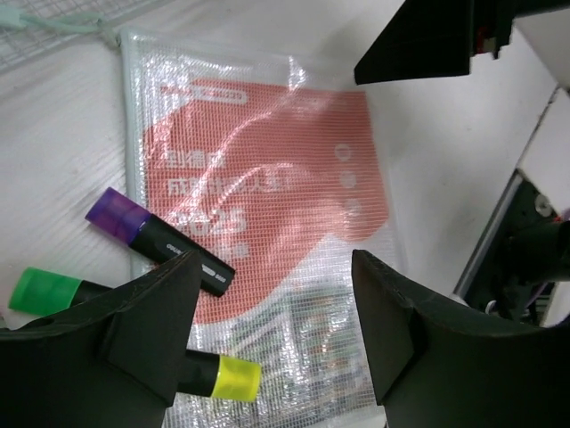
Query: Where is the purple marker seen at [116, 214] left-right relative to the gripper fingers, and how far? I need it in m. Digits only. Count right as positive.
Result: -0.104
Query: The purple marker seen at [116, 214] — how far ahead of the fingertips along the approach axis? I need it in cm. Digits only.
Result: 6.2
